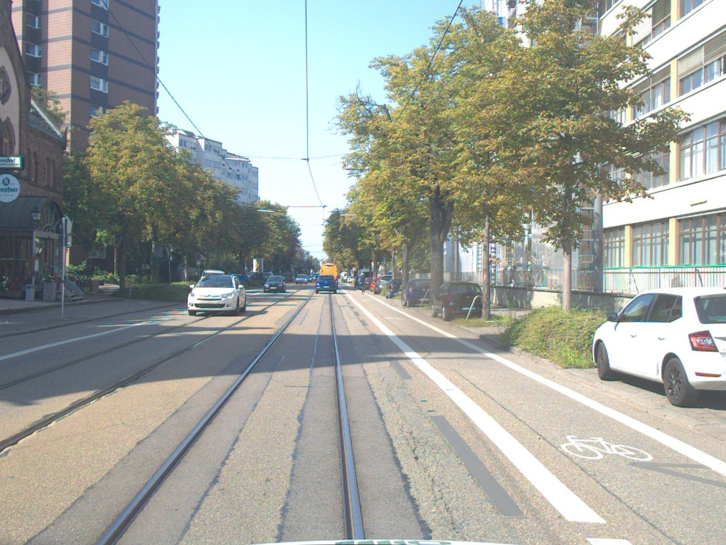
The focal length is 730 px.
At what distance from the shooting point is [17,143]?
1331 inches

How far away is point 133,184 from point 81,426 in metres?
39.2

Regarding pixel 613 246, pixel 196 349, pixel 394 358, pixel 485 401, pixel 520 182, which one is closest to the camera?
pixel 485 401

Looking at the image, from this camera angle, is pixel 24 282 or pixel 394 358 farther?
pixel 24 282

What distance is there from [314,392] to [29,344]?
9.93m

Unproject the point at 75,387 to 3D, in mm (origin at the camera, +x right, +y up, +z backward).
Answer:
(-3887, -1479, -9851)

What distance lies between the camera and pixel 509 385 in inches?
422

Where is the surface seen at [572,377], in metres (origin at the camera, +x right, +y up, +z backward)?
(3.49, -1.66, -12.26)

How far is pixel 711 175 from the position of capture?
34.9 metres

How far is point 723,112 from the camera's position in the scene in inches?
1337

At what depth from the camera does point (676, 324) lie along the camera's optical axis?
9.72 meters

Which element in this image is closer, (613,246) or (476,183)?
(476,183)

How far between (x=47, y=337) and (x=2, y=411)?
11.2 metres

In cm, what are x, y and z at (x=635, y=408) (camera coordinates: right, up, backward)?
(345, -165, -933)

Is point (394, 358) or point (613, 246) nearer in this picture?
point (394, 358)

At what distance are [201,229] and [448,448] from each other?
183 feet

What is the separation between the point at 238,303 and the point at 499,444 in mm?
22022

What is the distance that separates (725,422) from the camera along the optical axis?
8448 mm

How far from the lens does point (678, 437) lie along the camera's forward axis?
7607 millimetres

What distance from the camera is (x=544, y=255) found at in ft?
165

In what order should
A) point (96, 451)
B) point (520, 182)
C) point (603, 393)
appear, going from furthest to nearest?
point (520, 182), point (603, 393), point (96, 451)

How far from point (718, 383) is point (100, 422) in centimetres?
722

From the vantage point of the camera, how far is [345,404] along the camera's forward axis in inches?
353
